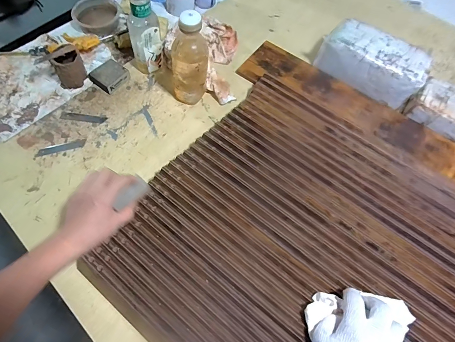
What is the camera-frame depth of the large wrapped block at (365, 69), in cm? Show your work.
Edge pixels: (324, 38), (422, 87)
True size across the view: about 25.5 cm
Size in pixels = sqrt((422 - 324)^2 + (87 - 38)^2) = 110 px
Focal length: about 270 px
Depth = focal length * true size / size in pixels = 270 * 25.5 / 110 = 62.6 cm
